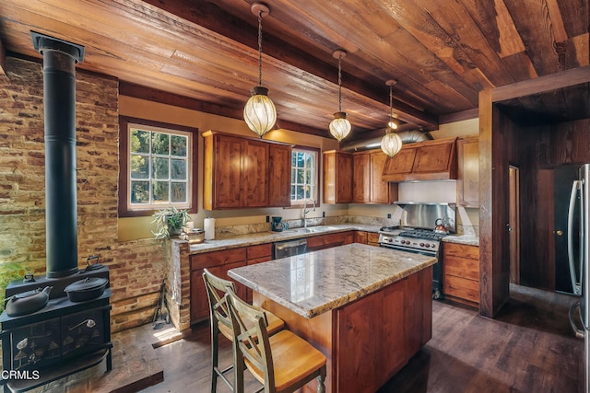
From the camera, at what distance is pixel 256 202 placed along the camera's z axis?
391 centimetres

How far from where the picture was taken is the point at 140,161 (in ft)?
10.7

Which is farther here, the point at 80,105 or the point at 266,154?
the point at 266,154

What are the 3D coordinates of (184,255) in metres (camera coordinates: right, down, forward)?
(-1.18, 0.63, 2.83)

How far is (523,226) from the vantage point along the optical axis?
4266 millimetres

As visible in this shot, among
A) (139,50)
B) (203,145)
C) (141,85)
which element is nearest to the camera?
(139,50)

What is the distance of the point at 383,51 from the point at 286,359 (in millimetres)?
2548

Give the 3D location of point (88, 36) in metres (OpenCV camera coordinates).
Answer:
(-1.64, -1.27, 2.08)

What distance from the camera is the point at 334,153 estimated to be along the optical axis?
509cm

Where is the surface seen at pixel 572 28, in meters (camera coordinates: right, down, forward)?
(2.14, -1.30, 2.04)

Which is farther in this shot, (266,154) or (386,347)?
(266,154)

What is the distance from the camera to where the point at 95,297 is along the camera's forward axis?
217cm

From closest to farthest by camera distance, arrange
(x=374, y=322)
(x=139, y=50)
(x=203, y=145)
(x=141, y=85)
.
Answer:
1. (x=374, y=322)
2. (x=139, y=50)
3. (x=141, y=85)
4. (x=203, y=145)

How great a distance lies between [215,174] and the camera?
3498 mm

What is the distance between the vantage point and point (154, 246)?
3.14 m

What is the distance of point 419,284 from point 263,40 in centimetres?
253

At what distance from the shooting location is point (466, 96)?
3516 mm

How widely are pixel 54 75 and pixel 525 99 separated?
474cm

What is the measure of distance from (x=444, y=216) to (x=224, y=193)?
138 inches

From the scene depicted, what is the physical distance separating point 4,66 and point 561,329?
19.6 feet

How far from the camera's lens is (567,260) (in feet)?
12.7

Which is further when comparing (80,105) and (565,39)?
(80,105)

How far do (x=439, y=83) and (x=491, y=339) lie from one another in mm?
2864
